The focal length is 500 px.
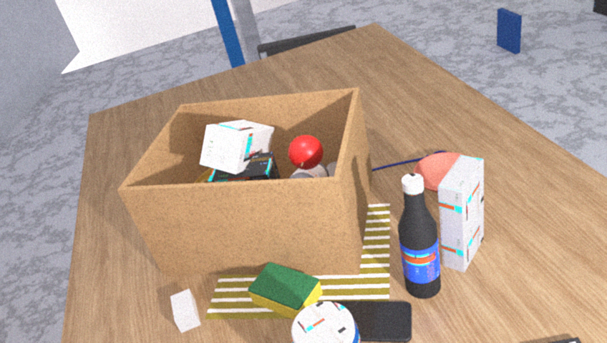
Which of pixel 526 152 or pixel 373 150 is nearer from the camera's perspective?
pixel 526 152

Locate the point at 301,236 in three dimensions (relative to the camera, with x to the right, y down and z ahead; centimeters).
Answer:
(-0.3, 11.2, 87.0)

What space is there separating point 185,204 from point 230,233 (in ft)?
0.314

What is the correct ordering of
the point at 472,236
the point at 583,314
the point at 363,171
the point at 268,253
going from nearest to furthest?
the point at 583,314 → the point at 472,236 → the point at 268,253 → the point at 363,171

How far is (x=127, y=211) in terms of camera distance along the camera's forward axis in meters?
1.217

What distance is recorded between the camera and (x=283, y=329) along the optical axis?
2.773 ft

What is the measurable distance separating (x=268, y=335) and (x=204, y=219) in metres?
0.228

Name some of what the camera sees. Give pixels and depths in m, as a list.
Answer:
- bottle (419, 241): 0.757 m
- block (185, 311): 0.878 m
- box (234, 144): 0.864 m
- sponge (284, 290): 0.861 m

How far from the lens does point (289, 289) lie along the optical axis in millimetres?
860

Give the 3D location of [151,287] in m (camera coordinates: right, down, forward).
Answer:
(-0.300, 0.229, 0.990)

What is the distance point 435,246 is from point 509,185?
1.074 ft

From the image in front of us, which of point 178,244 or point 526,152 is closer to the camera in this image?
point 178,244

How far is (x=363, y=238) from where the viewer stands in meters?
0.967

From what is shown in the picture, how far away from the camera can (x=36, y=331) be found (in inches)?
87.70

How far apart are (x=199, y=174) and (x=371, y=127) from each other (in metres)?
0.450

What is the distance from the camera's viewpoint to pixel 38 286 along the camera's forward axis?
2468 millimetres

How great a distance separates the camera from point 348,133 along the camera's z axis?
879mm

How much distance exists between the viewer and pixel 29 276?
254.3cm
